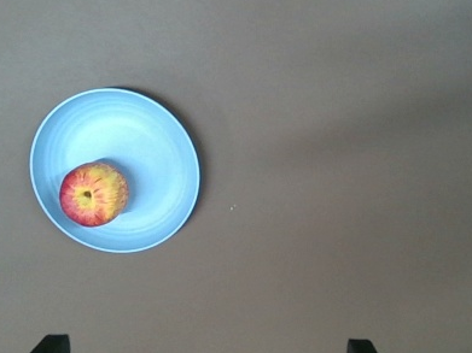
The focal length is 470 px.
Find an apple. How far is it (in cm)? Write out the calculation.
Pixel: (94, 190)
Edge pixels: (69, 217), (117, 170)
Span in pixels = sqrt((117 - 69)^2 + (217 - 170)^2) = 67 px
Real span ≈ 7.5 cm
Depth = focal length * real span / span in pixels = 470 * 7.5 / 67 = 52.6 cm
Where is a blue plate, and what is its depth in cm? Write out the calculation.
Pixel: (118, 127)
Edge pixels: (54, 109), (176, 231)
Span in pixels = sqrt((176 - 54)^2 + (231 - 109)^2) = 173 px
Real span ≈ 19.9 cm
Depth = focal length * real span / span in pixels = 470 * 19.9 / 173 = 54.1 cm
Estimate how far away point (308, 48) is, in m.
0.525
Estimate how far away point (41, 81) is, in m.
0.541
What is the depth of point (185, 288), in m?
0.616
